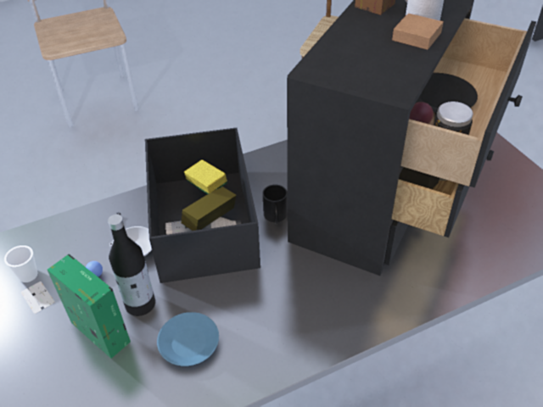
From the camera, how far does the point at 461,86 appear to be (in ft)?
4.84

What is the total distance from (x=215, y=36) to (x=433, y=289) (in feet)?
9.85

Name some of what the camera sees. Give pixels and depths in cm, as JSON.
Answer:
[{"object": "box", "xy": [417, 30], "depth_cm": 131.5}, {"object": "plate", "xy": [187, 338], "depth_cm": 140.0}]

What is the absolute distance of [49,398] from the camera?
1.31m

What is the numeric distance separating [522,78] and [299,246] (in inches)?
103.80

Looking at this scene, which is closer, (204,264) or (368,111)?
(368,111)

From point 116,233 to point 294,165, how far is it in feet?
1.43

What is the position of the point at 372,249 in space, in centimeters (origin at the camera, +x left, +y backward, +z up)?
(-24.7, -147.2, -11.4)

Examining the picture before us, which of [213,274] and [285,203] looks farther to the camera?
[285,203]

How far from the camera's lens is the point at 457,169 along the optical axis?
123.0cm

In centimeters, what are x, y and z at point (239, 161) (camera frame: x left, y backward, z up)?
(9.1, -170.6, 12.0)

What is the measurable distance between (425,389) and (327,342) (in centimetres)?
99.6

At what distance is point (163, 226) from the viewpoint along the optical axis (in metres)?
1.66

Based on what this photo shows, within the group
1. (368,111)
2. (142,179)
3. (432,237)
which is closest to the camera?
(368,111)

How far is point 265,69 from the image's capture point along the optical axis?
3.75 meters

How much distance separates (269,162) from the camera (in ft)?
6.05

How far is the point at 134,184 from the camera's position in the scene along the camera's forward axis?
303.0 cm

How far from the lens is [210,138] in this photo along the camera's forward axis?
1701mm
